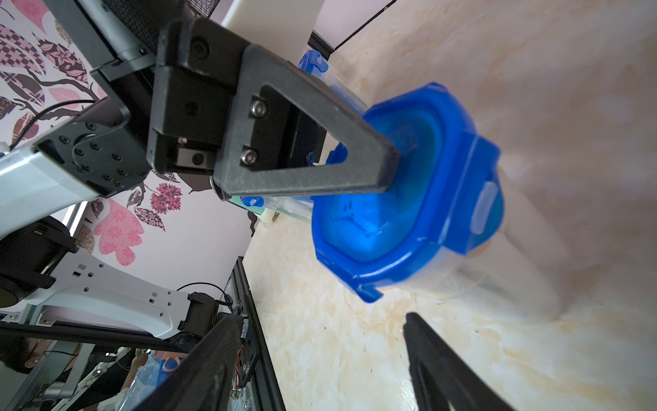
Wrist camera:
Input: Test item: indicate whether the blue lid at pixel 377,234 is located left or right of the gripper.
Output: right
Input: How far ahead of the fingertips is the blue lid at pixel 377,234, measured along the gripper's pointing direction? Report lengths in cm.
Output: 1.3
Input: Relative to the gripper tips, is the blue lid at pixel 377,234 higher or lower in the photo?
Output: higher
